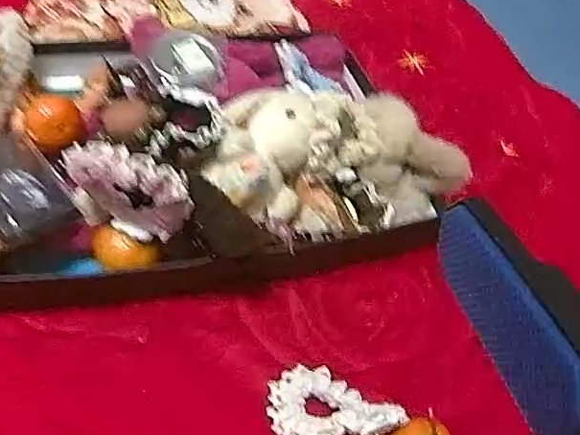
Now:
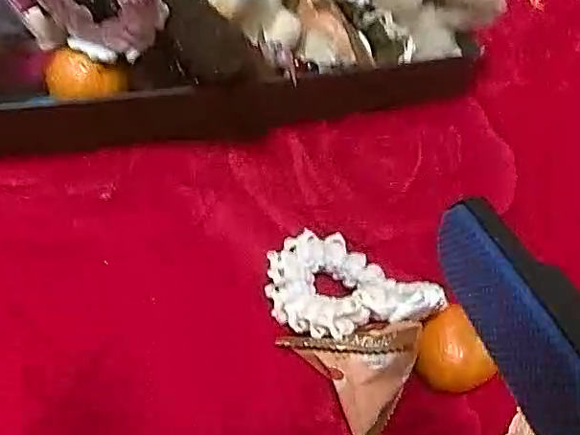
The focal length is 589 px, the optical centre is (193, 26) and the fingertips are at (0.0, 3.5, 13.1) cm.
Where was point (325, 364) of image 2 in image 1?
out of view
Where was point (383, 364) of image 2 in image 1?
out of view
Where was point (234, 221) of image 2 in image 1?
[242, 356]
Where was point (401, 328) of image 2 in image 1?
out of view
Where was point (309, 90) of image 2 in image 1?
[304, 255]
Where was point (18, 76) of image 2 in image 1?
[70, 248]
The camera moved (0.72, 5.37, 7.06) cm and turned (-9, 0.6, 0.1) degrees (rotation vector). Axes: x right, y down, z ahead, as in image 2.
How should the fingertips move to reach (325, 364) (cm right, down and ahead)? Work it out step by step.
Match in image 1: out of view, so can't triangulate
Depth by eye ≈ 19.4 cm
Right of the camera ≈ 5.0 cm
Down from the camera ≈ 12.9 cm
From the fingertips = (right, down, depth) − fingertips = (5.0, 12.9, 19.4) − (0.0, 3.5, 13.1) = (5.0, 9.4, 6.3) cm
Is that point where the fingertips would close? no
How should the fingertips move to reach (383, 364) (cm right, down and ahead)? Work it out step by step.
Match in image 1: out of view, so can't triangulate
Depth by eye ≈ 18.1 cm
Right of the camera ≈ 7.0 cm
Down from the camera ≈ 12.3 cm
From the fingertips = (right, down, depth) − fingertips = (7.0, 12.3, 18.1) − (0.0, 3.5, 13.1) = (7.0, 8.8, 5.0) cm
Is that point where the fingertips would close? no
